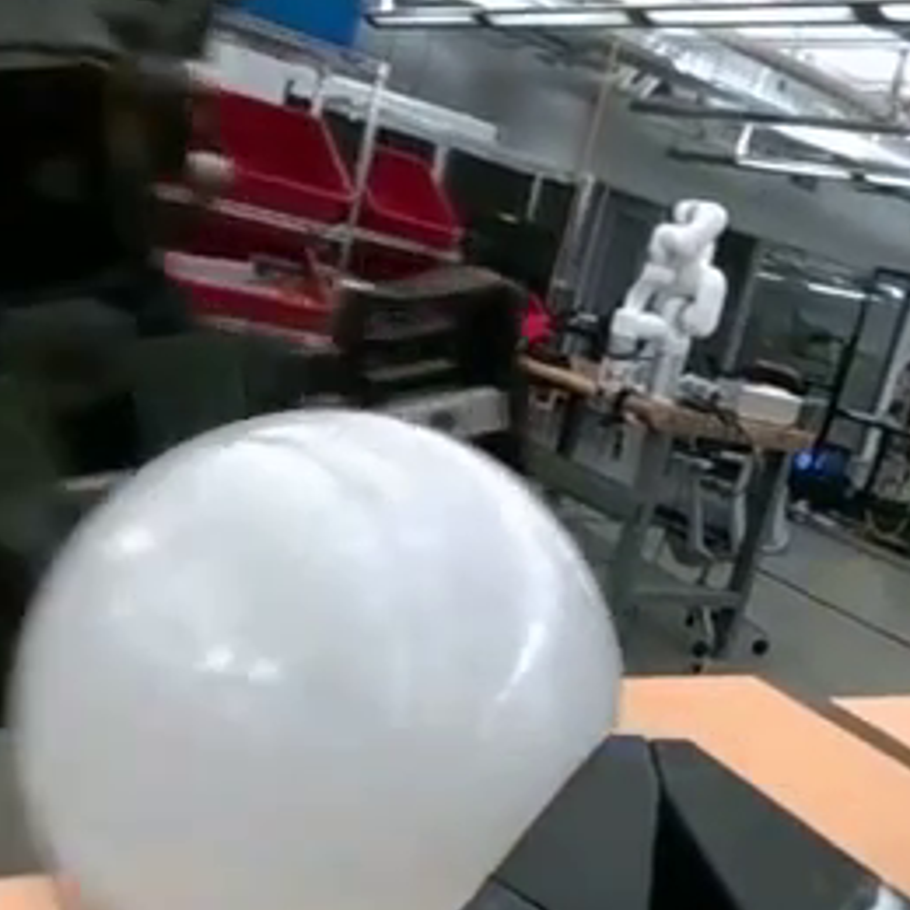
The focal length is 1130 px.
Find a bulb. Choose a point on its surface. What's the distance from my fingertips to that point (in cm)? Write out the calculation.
Where the fingertips would meet: pixel (645, 771), depth: about 10.9 cm
Bulb: pixel (313, 694), depth: about 9.6 cm
Forward = object depth - fingertip depth = 9.6 - 10.9 = -1.3 cm
Right of the fingertips: about -2.9 cm
Down from the fingertips: about -0.9 cm
Distance = sqrt(forward^2 + right^2 + down^2) = sqrt((-1.3)^2 + (-2.9)^2 + (-0.9)^2) = 3.3 cm
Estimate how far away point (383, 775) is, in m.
0.096
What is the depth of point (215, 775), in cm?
9.4
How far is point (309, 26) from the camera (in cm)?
309.2
